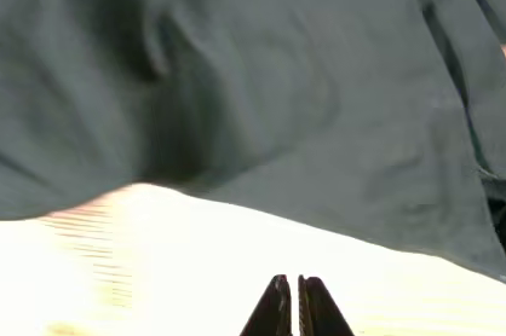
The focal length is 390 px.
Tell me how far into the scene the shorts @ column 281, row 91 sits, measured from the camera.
0.225 m.
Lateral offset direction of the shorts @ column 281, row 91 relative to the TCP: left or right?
Left.
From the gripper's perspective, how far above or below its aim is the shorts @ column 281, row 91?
Up 0.008 m.
